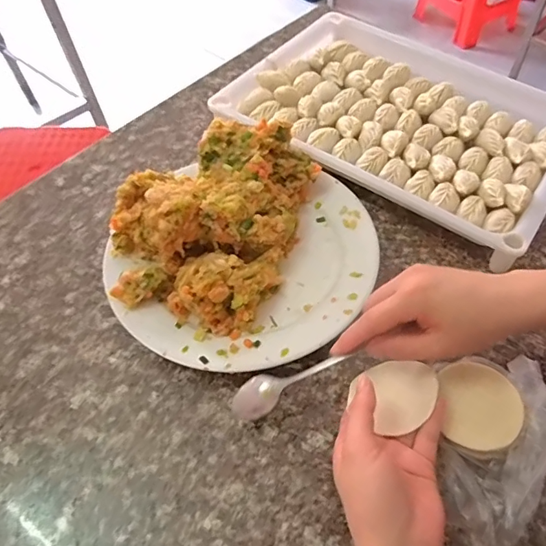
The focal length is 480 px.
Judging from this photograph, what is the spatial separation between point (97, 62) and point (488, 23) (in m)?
1.918

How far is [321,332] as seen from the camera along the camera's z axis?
403mm

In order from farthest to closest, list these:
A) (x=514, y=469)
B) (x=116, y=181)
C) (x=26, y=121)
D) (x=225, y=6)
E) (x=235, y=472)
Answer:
(x=225, y=6), (x=26, y=121), (x=116, y=181), (x=235, y=472), (x=514, y=469)

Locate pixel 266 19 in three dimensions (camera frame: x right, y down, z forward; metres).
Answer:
(-0.015, -1.207, 2.338)

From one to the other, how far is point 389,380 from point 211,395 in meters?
0.148

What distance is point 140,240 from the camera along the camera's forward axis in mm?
455

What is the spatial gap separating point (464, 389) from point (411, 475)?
8.3cm

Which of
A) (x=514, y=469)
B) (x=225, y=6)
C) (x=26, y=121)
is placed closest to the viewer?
(x=514, y=469)

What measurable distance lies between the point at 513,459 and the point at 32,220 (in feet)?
1.641

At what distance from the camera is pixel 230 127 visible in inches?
18.17

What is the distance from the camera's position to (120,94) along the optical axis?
2539 mm

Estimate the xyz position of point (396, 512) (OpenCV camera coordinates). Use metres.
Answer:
(0.072, 0.138, 0.263)

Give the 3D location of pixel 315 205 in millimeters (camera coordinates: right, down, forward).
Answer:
(47, -70, 498)

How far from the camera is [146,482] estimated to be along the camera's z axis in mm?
371

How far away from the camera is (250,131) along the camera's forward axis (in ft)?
1.511

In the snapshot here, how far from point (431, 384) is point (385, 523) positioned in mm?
123

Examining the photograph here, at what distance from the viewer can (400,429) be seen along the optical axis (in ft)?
1.118

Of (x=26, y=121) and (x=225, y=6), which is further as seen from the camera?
(x=225, y=6)

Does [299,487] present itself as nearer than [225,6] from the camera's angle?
Yes

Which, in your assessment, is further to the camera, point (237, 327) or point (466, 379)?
point (237, 327)

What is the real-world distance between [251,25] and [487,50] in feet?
3.663

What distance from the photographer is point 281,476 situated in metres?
0.363

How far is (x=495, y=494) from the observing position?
33.6 cm
